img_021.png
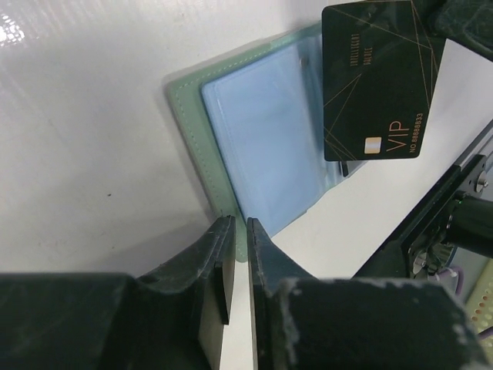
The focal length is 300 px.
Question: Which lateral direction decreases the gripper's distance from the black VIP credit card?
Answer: Right.

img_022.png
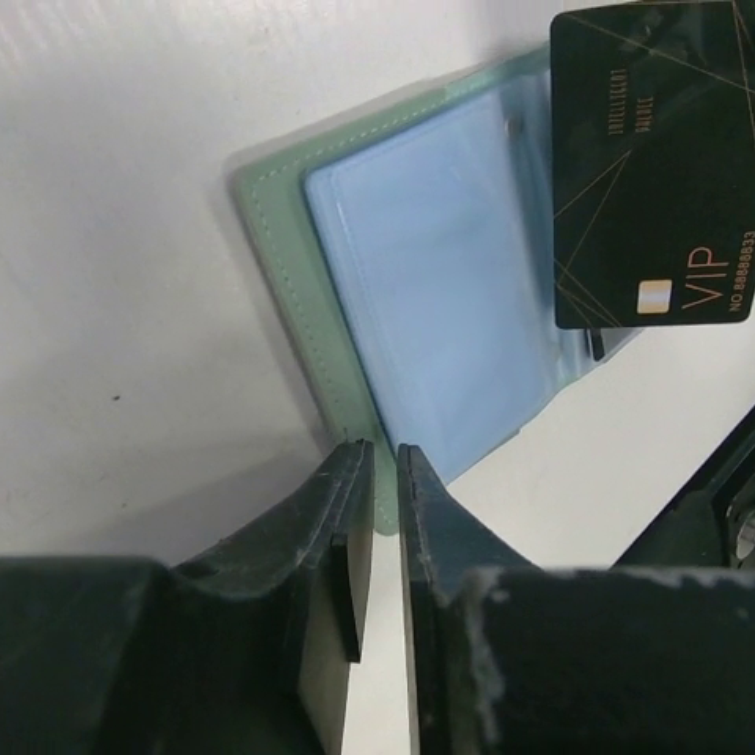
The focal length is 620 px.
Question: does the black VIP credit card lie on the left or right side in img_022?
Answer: Right.

